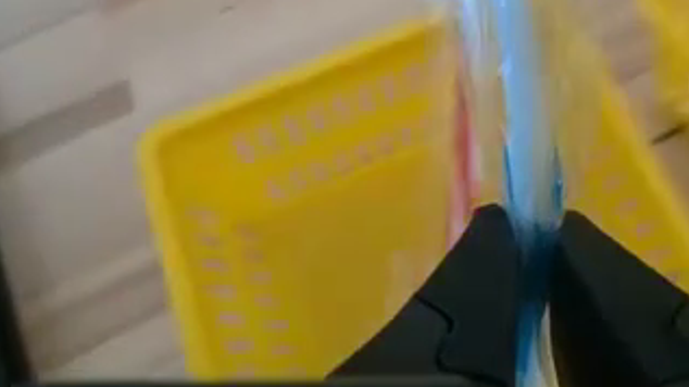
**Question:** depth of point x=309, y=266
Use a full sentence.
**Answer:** Seen from the camera, point x=309, y=266 lies at a depth of 9 inches.

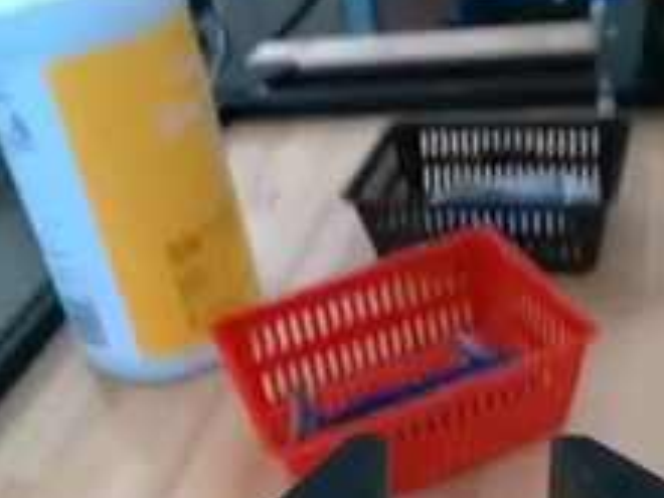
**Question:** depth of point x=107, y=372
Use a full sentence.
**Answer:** Seen from the camera, point x=107, y=372 lies at a depth of 21 inches.

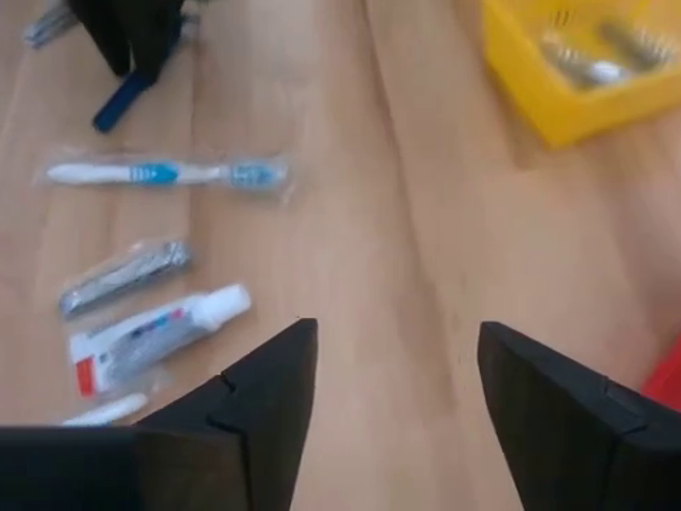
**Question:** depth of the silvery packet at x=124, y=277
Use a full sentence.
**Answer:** Seen from the camera, the silvery packet at x=124, y=277 lies at a depth of 11 inches.

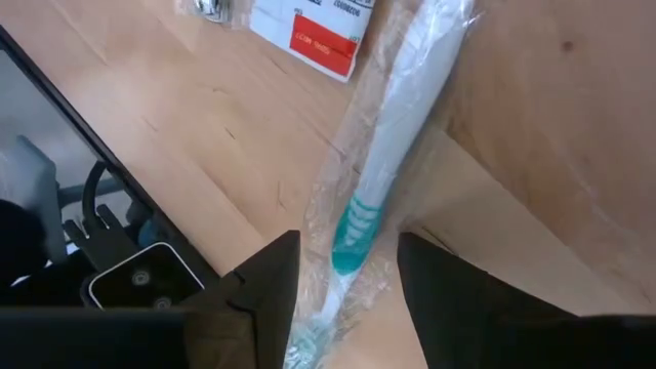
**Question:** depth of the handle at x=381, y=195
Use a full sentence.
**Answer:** Seen from the camera, the handle at x=381, y=195 lies at a depth of 4 inches.

